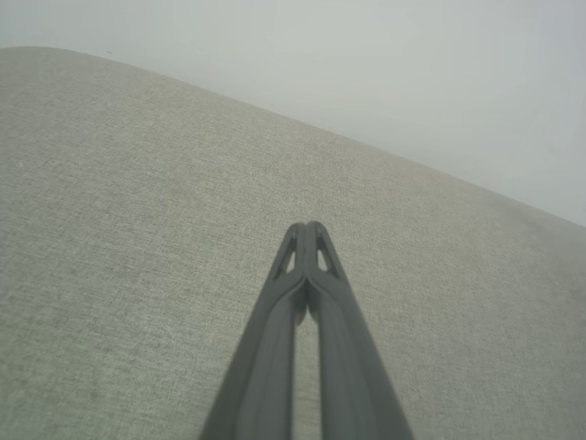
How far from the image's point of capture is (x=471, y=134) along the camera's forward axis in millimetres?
603

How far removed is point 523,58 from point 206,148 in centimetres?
58.1

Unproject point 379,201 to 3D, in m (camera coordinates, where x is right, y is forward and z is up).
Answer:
(0.095, 0.329, 0.021)

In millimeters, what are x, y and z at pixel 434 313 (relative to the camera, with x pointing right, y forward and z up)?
(113, 237, -75)

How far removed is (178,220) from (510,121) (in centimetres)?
66.2

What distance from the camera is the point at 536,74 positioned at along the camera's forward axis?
1.689ft

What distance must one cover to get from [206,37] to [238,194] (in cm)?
43.1

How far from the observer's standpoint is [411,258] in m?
0.274

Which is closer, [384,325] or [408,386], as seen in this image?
[408,386]

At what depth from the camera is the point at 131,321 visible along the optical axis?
17.9 centimetres

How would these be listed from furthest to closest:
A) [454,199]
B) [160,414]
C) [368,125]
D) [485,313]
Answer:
[368,125], [454,199], [485,313], [160,414]

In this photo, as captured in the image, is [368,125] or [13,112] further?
[368,125]

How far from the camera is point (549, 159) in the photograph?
2.031 ft

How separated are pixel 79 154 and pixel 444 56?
57.1 cm

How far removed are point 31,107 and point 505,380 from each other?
462 mm

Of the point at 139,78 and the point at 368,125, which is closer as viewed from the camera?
the point at 139,78

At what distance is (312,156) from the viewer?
36.3cm

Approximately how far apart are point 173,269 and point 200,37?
0.510 meters

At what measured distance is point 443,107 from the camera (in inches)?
22.70

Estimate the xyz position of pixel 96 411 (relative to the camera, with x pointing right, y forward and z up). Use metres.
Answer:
(-0.092, 0.150, -0.090)

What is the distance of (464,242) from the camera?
1.042 ft

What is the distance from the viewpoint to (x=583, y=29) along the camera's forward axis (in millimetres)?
457

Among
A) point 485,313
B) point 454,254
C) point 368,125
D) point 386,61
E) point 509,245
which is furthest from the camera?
point 368,125
